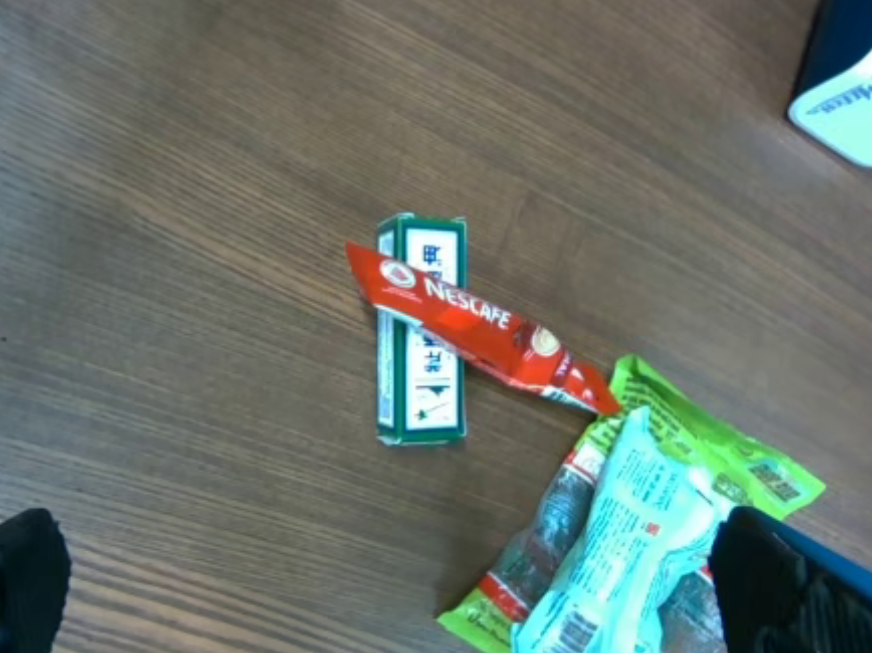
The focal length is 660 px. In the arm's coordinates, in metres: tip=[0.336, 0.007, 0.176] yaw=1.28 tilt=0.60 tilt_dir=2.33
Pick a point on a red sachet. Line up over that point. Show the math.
Red sachet: at (497, 340)
Going straight down, the gripper lands at: (244, 416)
Offset right in the picture ≈ 0.103 m
Offset up in the picture ≈ 0.033 m
Picture right, in the arm's axes = (cos(yaw), sin(yaw)) = (cos(1.28), sin(1.28)) = (0.287, 0.958)
Picture up, in the arm's axes = (-sin(yaw), cos(yaw)) = (-0.958, 0.287)
Move = offset right × picture right + offset up × picture up = 0.103 × (0.287, 0.958) + 0.033 × (-0.958, 0.287) = (-0.002, 0.108) m
Goal = tip + move = (0.336, 0.007) + (-0.002, 0.108) = (0.334, 0.115) m
Distance to move = √((-0.002)² + 0.108²) = 0.108 m
Lined up before the move (within 0.02 m)? 0.108 ≥ 0.02, so no
